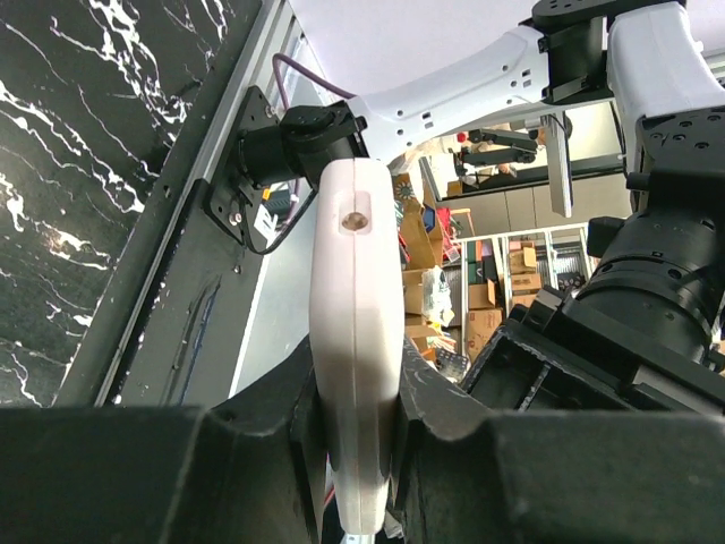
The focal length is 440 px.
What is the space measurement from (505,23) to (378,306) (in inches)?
28.80

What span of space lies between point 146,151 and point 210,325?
168mm

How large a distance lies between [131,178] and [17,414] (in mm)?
378

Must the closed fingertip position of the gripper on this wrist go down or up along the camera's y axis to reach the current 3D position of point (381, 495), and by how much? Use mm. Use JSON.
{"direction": "down", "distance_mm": 35}

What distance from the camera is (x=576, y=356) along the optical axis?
17.1 cm

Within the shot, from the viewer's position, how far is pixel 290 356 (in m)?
0.109

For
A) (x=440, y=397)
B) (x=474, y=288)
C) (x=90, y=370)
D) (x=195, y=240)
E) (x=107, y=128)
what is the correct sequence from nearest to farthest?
(x=440, y=397) → (x=90, y=370) → (x=107, y=128) → (x=195, y=240) → (x=474, y=288)

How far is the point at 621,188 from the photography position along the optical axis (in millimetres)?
4345

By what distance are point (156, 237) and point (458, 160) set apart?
1.222 meters

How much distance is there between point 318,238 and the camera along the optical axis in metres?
0.083

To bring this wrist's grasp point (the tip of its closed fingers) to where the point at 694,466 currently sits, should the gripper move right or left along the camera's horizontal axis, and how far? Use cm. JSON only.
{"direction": "right", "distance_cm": 2.6}

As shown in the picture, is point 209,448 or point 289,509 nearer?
point 209,448

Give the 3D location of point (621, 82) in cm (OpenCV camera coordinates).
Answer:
(20.3, -15.3, 34.5)

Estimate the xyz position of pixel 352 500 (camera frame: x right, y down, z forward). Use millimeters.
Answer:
(-3, 56, 109)

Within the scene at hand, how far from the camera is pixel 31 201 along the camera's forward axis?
28.5 cm

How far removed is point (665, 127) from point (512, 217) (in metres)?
4.787

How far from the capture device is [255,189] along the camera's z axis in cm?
50.9

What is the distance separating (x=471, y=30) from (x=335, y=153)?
399 mm

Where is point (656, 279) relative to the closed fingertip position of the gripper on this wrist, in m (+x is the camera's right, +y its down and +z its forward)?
(0.133, -0.018, 0.048)

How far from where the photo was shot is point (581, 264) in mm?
3927

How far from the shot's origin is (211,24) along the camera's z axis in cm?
48.2

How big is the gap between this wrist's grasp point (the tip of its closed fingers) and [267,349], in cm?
38.8

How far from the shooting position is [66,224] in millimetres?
306

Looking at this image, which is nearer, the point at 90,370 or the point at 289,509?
the point at 289,509

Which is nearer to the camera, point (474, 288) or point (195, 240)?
point (195, 240)

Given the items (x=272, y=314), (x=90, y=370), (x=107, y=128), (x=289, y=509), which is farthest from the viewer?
(x=272, y=314)

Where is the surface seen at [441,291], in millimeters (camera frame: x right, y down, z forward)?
(507, 103, 2910)
